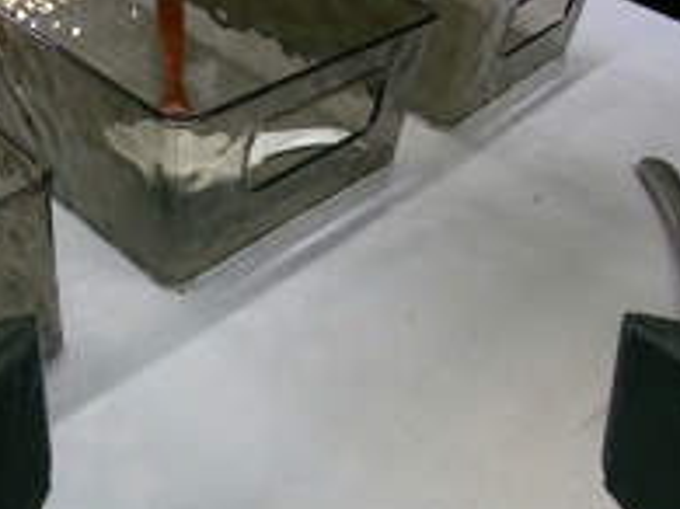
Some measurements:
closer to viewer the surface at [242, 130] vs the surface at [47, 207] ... the surface at [47, 207]
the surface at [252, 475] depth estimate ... 23.9 centimetres
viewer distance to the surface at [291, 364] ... 27.7 centimetres
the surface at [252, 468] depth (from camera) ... 24.1 centimetres
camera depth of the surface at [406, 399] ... 27.5 centimetres
